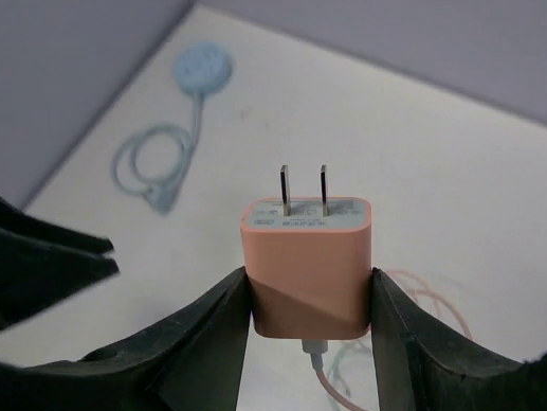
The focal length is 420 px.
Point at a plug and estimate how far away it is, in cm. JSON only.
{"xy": [306, 244], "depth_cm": 12.6}
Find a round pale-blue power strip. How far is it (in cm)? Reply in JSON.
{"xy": [202, 69], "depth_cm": 72.3}
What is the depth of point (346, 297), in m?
0.135
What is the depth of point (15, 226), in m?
0.360
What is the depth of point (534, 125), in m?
0.594
